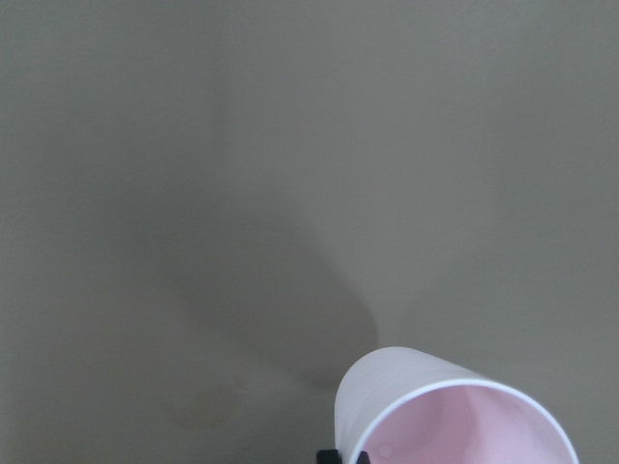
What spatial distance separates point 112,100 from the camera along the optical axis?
0.779ft

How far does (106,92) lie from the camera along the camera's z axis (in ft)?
0.777

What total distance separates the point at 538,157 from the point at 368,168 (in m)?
0.097

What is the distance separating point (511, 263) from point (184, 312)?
18.3 cm

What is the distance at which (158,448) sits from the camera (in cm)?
24.4

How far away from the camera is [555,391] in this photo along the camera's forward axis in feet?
0.845

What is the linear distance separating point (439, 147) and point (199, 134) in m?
0.131

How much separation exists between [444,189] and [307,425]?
151 mm

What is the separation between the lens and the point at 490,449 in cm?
20.3

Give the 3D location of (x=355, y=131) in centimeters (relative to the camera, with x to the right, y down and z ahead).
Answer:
(2.5, -5.6, 24.6)

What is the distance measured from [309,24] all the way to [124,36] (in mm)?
98

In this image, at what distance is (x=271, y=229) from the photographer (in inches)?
9.63

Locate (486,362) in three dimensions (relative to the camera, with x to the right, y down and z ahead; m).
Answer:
(0.099, 0.073, 0.254)

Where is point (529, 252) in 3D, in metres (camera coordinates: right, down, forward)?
(0.124, 0.010, 0.254)

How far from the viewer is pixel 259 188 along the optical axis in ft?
0.799

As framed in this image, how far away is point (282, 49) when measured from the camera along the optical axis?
0.794 ft

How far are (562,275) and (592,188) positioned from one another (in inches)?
2.06

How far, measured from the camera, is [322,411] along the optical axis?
24.9 cm
